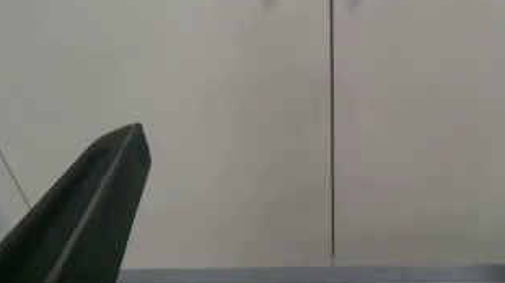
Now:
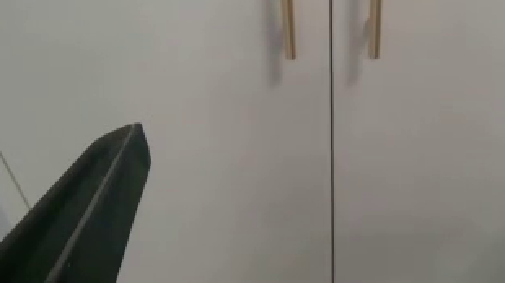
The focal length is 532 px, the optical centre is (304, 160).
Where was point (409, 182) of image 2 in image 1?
[416, 128]
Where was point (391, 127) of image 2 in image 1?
[397, 61]
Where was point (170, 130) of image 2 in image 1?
[154, 65]
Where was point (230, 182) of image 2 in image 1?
[221, 128]
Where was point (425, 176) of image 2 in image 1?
[434, 120]
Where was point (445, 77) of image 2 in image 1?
[457, 0]
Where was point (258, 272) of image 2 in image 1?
[252, 233]
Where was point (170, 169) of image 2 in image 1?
[155, 112]
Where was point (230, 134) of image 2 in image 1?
[220, 69]
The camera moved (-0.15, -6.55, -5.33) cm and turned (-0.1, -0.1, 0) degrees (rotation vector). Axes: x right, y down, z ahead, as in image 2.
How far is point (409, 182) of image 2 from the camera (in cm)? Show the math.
In image 1: (416, 128)
Lens distortion: small
Without the rotation = (416, 128) rotated by (0.1, 0.1, 0) degrees = (417, 127)
Disparity in y = 127 - 182 = -55 px
Pixels from centre = 127 - 160 = -33 px
Depth = (focal length · move down - pixels from centre · move ahead) / disparity = (532 · (-6.55) - (-33) · (-5.33)) / (-55) = (-3484.6 - 175.89) / (-55) = -3660.49 / (-55) = 66.6 cm
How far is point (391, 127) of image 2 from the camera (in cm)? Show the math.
In image 1: (397, 61)
Lens distortion: small
Without the rotation = (397, 61) rotated by (0.1, 0.1, 0) degrees = (398, 60)
Disparity in y = 60 - 127 = -67 px
Pixels from centre = 60 - 160 = -100 px
Depth = (focal length · move down - pixels from centre · move ahead) / disparity = (532 · (-6.55) - (-100) · (-5.33)) / (-67) = (-3484.6 - 533) / (-67) = -4017.6 / (-67) = 60.0 cm
